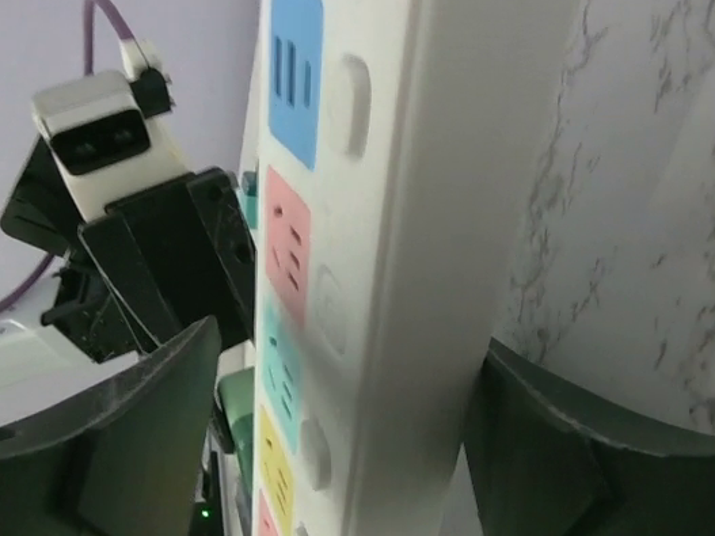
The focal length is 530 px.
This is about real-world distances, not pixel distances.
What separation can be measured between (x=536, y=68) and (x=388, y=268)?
0.037 metres

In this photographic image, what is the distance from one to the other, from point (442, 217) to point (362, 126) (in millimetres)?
19

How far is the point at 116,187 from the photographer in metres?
0.258

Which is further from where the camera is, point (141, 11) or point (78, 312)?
point (141, 11)

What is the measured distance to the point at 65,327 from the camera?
0.357 metres

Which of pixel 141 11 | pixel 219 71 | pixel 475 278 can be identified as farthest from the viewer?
pixel 219 71

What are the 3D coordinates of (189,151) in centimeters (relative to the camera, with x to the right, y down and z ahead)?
(-24.0, -16.7, 74.5)

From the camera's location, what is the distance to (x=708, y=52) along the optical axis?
99 mm

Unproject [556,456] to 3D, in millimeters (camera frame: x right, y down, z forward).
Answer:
(28, 26, 76)

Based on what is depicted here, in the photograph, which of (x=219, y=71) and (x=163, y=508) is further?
(x=219, y=71)

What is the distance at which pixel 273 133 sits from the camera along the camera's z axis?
12.6 cm

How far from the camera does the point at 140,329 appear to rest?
0.886 ft

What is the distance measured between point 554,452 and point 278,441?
0.096 metres

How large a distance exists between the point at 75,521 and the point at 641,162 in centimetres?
11.9

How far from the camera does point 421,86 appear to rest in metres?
0.074

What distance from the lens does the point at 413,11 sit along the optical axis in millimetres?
70

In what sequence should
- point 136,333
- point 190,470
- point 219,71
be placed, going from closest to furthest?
point 190,470 < point 136,333 < point 219,71

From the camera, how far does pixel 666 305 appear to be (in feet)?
0.344

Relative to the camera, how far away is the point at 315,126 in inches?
4.00

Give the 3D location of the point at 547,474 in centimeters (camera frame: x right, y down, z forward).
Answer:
(2.8, 3.0, 7.9)

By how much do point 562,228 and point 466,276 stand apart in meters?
0.054

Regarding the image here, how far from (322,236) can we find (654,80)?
7.6 cm

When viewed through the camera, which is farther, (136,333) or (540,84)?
(136,333)
